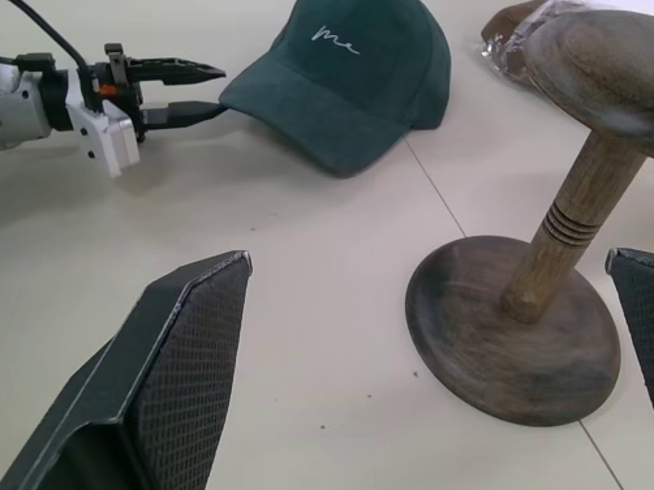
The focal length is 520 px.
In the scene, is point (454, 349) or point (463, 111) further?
point (463, 111)

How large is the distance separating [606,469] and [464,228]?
0.207 metres

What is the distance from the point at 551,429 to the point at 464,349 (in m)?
0.072

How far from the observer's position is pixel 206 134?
474 millimetres

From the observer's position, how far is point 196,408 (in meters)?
0.074

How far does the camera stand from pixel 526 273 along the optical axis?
0.323 metres

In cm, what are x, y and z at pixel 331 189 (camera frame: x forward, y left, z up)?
(44.5, -0.5, 4.8)

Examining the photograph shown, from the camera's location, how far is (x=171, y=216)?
15.83 inches

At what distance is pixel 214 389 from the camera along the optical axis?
0.082 m

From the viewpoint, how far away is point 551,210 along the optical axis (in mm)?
287

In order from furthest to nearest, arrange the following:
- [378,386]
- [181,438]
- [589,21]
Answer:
1. [378,386]
2. [589,21]
3. [181,438]

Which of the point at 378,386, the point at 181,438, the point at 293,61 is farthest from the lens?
the point at 293,61

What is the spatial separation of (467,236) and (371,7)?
22.5cm

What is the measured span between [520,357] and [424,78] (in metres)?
0.293

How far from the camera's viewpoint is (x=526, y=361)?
332 mm

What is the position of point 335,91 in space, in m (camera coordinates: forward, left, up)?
(0.462, -0.008, 0.139)

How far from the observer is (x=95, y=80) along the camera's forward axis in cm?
37.3

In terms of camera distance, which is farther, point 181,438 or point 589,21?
point 589,21

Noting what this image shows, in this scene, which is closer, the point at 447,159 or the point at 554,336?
the point at 554,336

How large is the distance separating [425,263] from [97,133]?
0.255 m

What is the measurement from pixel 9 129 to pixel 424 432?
1.155ft

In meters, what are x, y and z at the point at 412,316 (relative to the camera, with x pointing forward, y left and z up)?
(0.353, -0.060, -0.049)

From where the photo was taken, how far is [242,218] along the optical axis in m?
0.408
